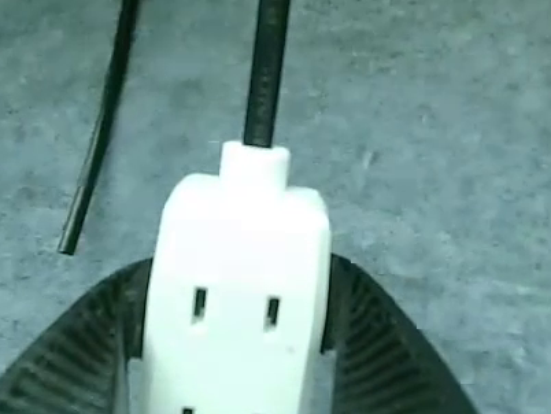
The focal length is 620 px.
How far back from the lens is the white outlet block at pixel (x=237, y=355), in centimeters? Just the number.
11.7
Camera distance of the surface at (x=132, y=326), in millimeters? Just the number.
114
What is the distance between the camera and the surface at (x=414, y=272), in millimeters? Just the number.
197
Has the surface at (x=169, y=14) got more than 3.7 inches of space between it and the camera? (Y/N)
Y
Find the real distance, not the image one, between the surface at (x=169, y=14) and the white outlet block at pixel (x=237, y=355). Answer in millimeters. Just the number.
146
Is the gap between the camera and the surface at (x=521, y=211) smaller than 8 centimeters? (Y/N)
N
